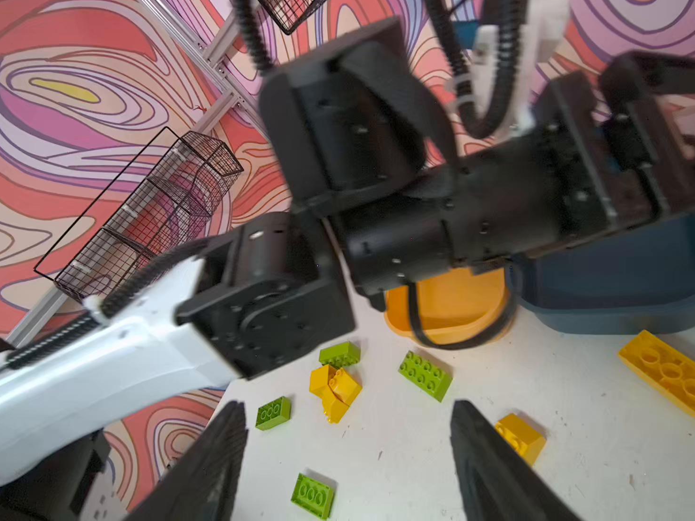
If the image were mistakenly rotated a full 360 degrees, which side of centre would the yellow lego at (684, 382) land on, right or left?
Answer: right
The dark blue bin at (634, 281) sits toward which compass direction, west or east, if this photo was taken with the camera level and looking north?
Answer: east
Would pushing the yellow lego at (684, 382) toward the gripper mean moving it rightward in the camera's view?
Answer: no
